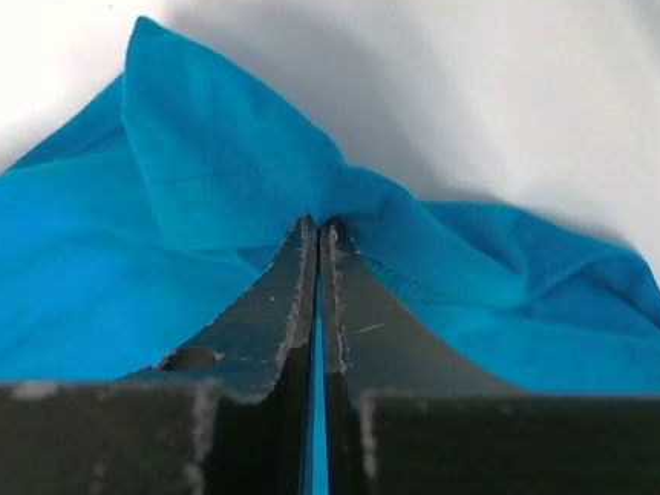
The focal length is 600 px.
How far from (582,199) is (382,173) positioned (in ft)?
0.194

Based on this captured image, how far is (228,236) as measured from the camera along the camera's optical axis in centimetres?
18.0

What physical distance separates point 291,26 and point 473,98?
0.059 meters

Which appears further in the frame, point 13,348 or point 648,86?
point 13,348

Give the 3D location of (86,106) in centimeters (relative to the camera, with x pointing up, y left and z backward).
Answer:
(4.8, 8.2, -20.0)

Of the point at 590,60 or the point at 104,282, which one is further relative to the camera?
the point at 104,282

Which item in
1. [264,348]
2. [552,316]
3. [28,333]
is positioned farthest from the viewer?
[28,333]

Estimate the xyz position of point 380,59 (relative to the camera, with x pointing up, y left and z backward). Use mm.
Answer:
(56, -15, -179)

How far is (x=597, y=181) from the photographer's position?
173 millimetres

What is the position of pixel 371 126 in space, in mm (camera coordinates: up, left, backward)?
(37, -12, -183)

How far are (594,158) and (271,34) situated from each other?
0.102 metres

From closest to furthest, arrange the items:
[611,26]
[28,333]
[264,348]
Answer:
[264,348]
[611,26]
[28,333]

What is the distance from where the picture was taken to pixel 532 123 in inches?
6.82

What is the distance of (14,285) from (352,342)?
0.196 meters

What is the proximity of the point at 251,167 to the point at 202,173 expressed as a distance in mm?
16

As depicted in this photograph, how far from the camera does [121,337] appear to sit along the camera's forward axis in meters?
0.227

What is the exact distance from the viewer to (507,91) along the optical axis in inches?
6.81

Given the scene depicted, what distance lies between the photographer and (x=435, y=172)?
18.2 centimetres

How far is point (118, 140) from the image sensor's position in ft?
0.699

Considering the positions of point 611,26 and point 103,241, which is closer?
point 611,26

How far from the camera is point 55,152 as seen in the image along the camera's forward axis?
0.216 m

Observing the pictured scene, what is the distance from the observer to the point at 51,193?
0.216 m
